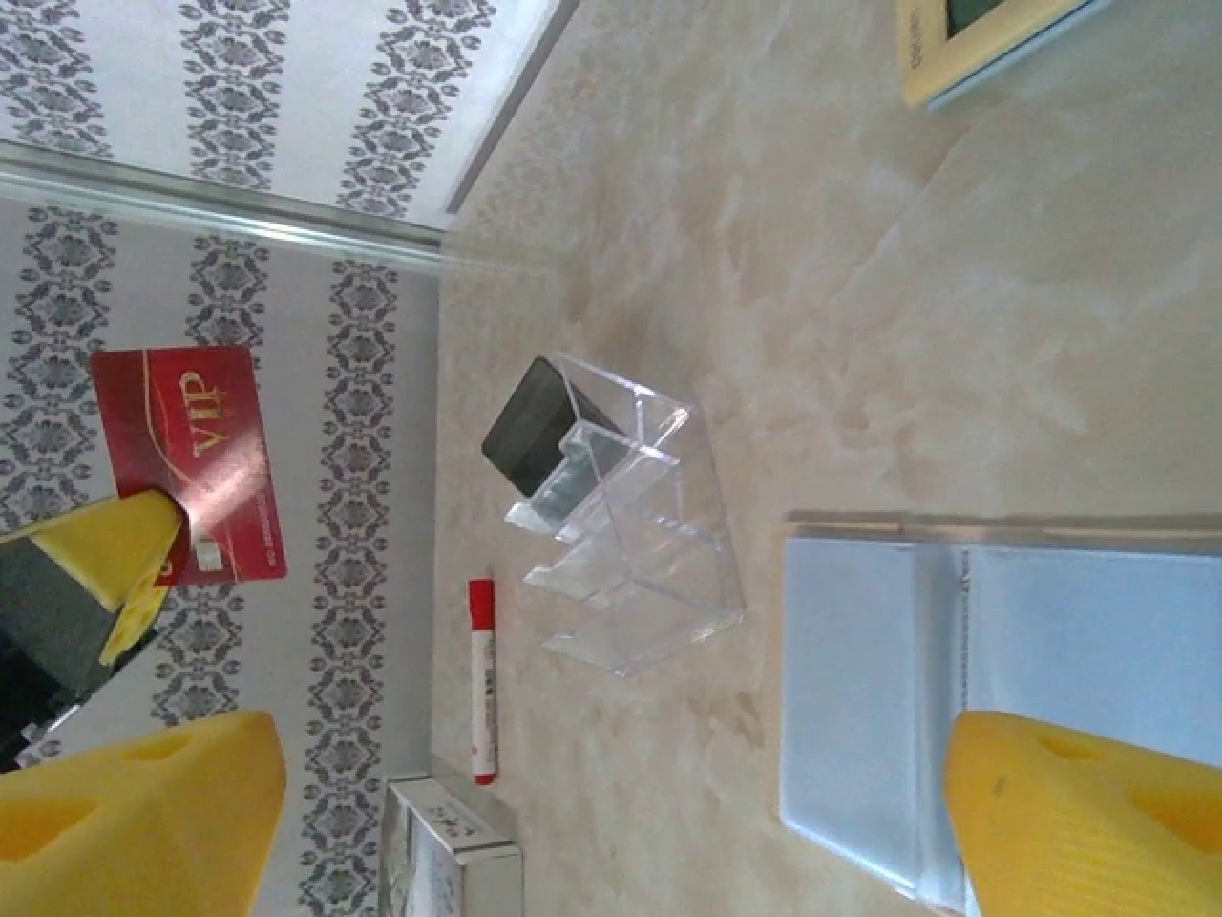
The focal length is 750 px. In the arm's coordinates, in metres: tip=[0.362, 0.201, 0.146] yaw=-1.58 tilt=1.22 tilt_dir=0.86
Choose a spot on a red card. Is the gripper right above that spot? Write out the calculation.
Red card: pixel (191, 459)
Spot straight below the gripper: (1188, 697)
Error right in the image ≈ -0.203 m
Error up in the image ≈ 0.070 m
Image right, in the arm's axes = (cos(yaw), sin(yaw)) = (cos(-1.58), sin(-1.58)) = (-0.009, -1.000)
Image up, in the arm's axes = (-sin(yaw), cos(yaw)) = (1.000, -0.009)
Move = error right × image right + error up × image up = -0.203 × (-0.009, -1.000) + 0.070 × (1.000, -0.009) = (0.072, 0.202) m
Target = tip + move = (0.362, 0.201) + (0.072, 0.202) = (0.434, 0.403) m
Length of the move = √(0.072² + 0.202²) = 0.214 m
Lined up (within 0.02 m)? 0.214 ≥ 0.02, so no
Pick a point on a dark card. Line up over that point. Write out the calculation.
Dark card: pixel (535, 430)
Spot straight below the gripper: (1188, 697)
Error right in the image ≈ -0.226 m
Error up in the image ≈ 0.099 m
Image right, in the arm's axes = (cos(yaw), sin(yaw)) = (cos(-1.58), sin(-1.58)) = (-0.009, -1.000)
Image up, in the arm's axes = (-sin(yaw), cos(yaw)) = (1.000, -0.009)
Move = error right × image right + error up × image up = -0.226 × (-0.009, -1.000) + 0.099 × (1.000, -0.009) = (0.101, 0.225) m
Target = tip + move = (0.362, 0.201) + (0.101, 0.225) = (0.463, 0.426) m
Length of the move = √(0.101² + 0.225²) = 0.247 m
Lined up before the move (within 0.02 m)? 0.247 ≥ 0.02, so no
